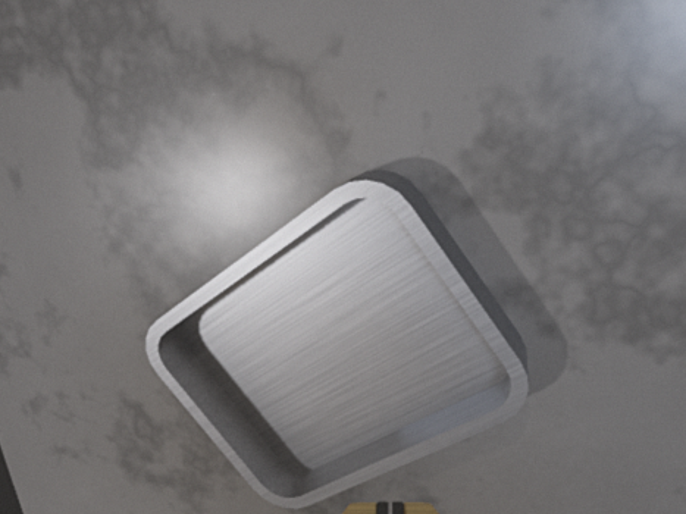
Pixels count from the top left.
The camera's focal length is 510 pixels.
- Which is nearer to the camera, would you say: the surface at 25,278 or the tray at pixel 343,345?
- The tray at pixel 343,345, I think.
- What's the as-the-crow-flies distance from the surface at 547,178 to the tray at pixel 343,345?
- Around 11.1 cm.
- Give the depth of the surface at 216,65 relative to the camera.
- About 20.6 cm from the camera.
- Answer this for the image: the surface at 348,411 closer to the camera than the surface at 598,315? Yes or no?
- no
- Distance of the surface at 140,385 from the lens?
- 27.9 cm from the camera.
